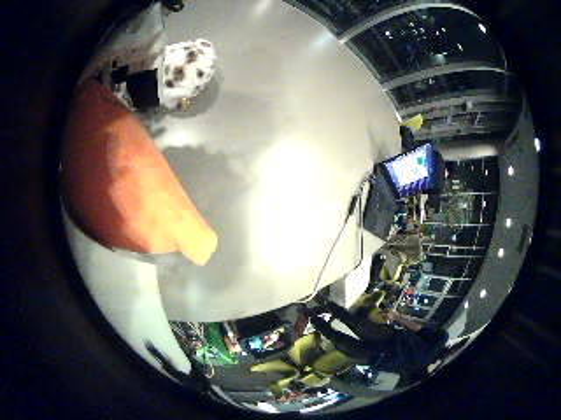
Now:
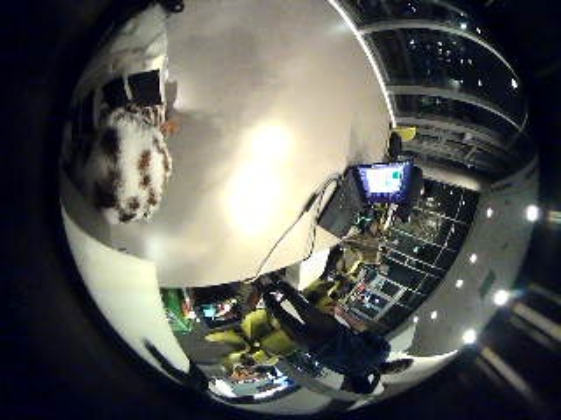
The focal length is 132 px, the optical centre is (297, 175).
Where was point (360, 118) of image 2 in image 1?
[371, 118]
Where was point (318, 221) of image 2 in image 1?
[362, 223]
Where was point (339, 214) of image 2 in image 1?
[378, 213]
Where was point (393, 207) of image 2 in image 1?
[424, 198]
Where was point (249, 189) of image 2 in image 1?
[299, 199]
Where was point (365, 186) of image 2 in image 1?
[394, 180]
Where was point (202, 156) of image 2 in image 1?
[253, 172]
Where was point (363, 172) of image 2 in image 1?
[390, 166]
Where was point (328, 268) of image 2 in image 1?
[372, 280]
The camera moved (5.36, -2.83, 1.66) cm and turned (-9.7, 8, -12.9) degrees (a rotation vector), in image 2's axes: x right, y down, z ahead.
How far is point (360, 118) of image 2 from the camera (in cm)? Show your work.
Match in image 1: (371, 118)
Lens distortion: too large to triangulate
Depth by eye ~ 49.5 cm
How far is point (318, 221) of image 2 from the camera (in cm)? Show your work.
Match in image 1: (362, 223)
Lens distortion: too large to triangulate
Depth by eye ~ 43.2 cm
